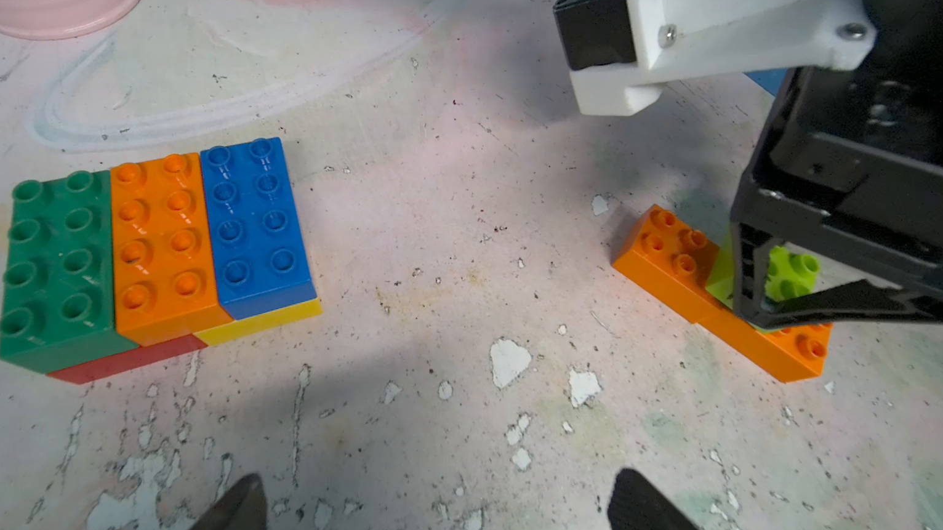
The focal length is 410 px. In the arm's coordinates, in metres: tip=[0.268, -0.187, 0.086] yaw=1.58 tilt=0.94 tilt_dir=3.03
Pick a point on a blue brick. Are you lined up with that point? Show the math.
Blue brick: at (257, 242)
Where the gripper would land, going straight down: (408, 471)
Gap right in the picture: about -0.062 m
Gap up in the picture: about 0.072 m
Picture right, in the arm's axes = (cos(yaw), sin(yaw)) = (cos(1.58), sin(1.58)) = (-0.009, 1.000)
Picture up, in the arm's axes = (-sin(yaw), cos(yaw)) = (-1.000, -0.009)
Move = gap right * picture right + gap up * picture up = -0.062 * (-0.009, 1.000) + 0.072 * (-1.000, -0.009) = (-0.071, -0.063) m
New position = tip + move = (0.268, -0.187) + (-0.071, -0.063) = (0.197, -0.250) m
Length of the move = sqrt((-0.071)^2 + (-0.063)^2) = 0.095 m
Lined up (within 0.02 m)? 0.095 >= 0.02, so no
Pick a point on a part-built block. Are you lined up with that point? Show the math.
Part-built block: at (146, 356)
Where the gripper would land, going straight down: (408, 471)
Gap right in the picture: about -0.104 m
Gap up in the picture: about 0.038 m
Picture right, in the arm's axes = (cos(yaw), sin(yaw)) = (cos(1.58), sin(1.58)) = (-0.009, 1.000)
Picture up, in the arm's axes = (-sin(yaw), cos(yaw)) = (-1.000, -0.009)
Move = gap right * picture right + gap up * picture up = -0.104 * (-0.009, 1.000) + 0.038 * (-1.000, -0.009) = (-0.037, -0.104) m
New position = tip + move = (0.268, -0.187) + (-0.037, -0.104) = (0.231, -0.291) m
Length of the move = sqrt((-0.037)^2 + (-0.104)^2) = 0.110 m
Lined up (within 0.02 m)? 0.110 >= 0.02, so no
